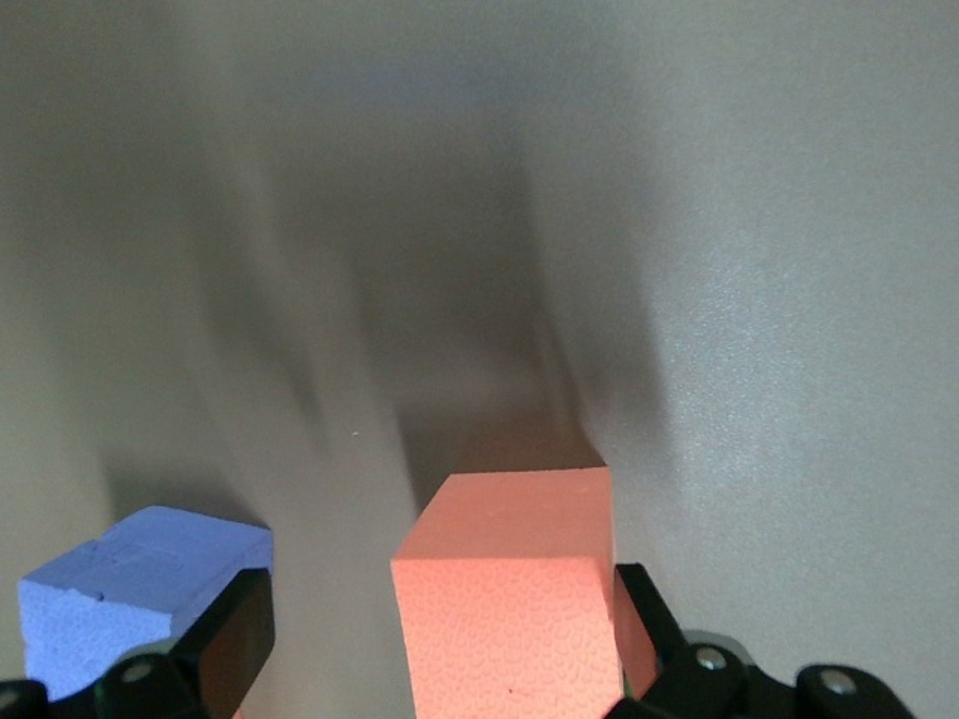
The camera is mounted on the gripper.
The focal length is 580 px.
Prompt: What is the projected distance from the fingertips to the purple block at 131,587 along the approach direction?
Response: That'd be 0.024 meters.

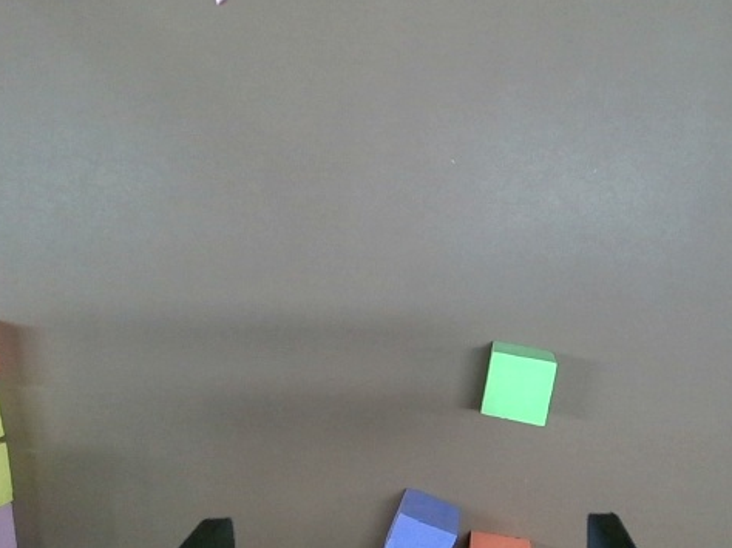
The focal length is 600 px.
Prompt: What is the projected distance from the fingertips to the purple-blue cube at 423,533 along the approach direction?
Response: That'd be 0.375 meters.

